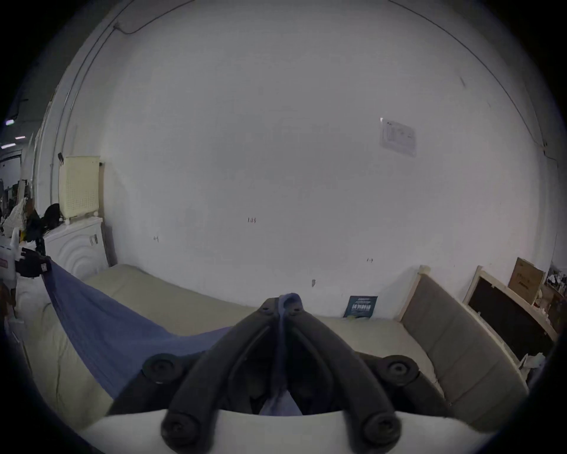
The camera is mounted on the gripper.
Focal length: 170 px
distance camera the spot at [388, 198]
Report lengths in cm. In this image, the depth of the spot at [388, 198] is roughly 74.6 centimetres.
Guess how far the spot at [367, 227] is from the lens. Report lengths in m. The spot at [367, 227] appears at a camera distance of 0.785 metres.
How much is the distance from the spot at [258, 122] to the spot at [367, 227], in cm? The spot at [367, 227] lies at a distance from the spot at [258, 122] of about 74.9 centimetres.
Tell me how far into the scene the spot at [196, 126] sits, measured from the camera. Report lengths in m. Measured from the camera, the spot at [196, 126] is 0.717 metres away.
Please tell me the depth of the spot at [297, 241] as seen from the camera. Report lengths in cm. The camera sees the spot at [297, 241] at a depth of 82.0 centimetres.
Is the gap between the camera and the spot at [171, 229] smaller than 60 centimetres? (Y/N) N.
